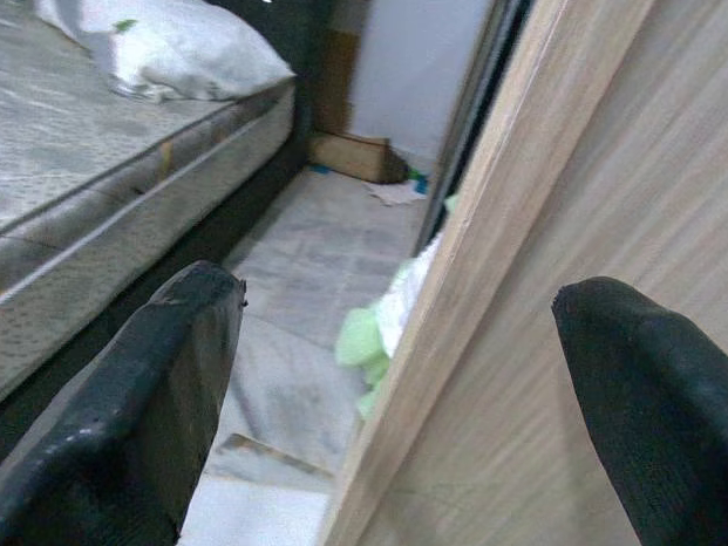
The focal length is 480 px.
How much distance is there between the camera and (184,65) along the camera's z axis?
3.216 ft

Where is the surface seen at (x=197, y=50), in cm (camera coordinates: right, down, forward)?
(-34.6, -46.1, 98.9)

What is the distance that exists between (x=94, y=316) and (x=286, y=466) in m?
0.43

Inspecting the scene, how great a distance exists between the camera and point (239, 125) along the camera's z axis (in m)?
1.10

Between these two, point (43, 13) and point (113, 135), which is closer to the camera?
point (113, 135)

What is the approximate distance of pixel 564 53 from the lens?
0.09 m

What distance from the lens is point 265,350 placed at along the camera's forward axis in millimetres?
1064

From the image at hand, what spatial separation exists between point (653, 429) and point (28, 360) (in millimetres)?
801

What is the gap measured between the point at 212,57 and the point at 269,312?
1.887 ft

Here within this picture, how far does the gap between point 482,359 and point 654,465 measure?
66 millimetres

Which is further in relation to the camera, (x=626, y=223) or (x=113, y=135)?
(x=113, y=135)

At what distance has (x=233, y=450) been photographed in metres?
0.88

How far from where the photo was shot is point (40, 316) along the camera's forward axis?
26.35 inches

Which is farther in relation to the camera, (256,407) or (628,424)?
(256,407)

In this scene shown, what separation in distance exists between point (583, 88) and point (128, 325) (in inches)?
3.61

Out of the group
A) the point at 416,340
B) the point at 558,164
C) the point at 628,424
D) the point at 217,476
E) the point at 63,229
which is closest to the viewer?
the point at 628,424

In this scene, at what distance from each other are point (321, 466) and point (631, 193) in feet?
2.92

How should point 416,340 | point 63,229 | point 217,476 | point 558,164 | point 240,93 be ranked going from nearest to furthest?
point 558,164, point 416,340, point 63,229, point 217,476, point 240,93

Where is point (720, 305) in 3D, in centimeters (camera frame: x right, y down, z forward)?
(8.5, 0.8, 11.5)

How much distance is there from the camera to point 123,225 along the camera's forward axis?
2.592 ft

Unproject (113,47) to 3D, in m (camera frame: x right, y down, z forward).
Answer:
(-0.511, -0.460, 0.969)

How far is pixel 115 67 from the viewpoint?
95.8 centimetres

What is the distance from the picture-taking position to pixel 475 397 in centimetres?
14.5
